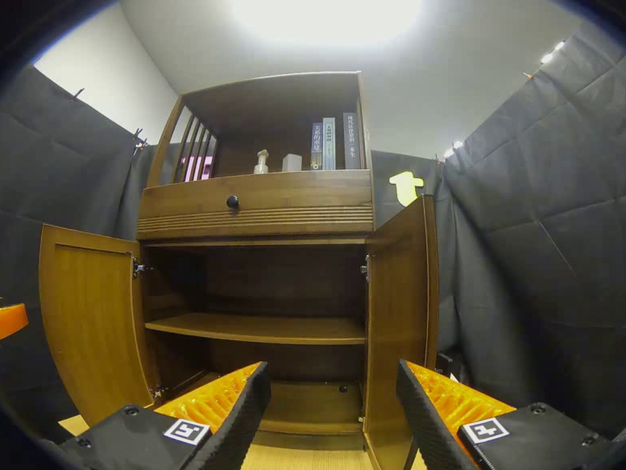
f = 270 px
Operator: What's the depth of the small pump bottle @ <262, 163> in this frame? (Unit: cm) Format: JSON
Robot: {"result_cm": 82.5}
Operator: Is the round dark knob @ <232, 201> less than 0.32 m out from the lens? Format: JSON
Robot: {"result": false}
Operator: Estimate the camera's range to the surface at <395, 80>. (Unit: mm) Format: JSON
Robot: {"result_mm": 1637}
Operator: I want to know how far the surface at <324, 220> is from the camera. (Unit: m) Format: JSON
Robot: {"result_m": 0.496}
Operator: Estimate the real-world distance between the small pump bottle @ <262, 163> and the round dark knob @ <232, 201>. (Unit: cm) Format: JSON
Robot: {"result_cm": 36.9}
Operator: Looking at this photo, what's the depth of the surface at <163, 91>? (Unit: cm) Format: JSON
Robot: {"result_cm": 186.4}
